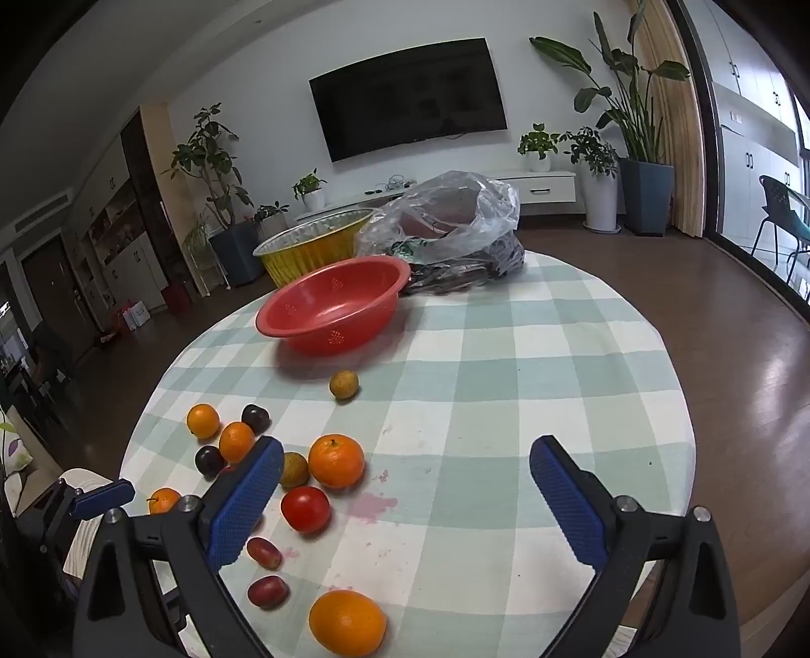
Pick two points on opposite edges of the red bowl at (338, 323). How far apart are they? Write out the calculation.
True size ~ 15.9 cm
Edge pixels: (272, 336), (409, 276)
Apparent size = sqrt((409 - 272)**2 + (336 - 276)**2) = 150 px
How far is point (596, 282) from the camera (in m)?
0.36
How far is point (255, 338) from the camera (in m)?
0.44
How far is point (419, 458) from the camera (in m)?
0.21
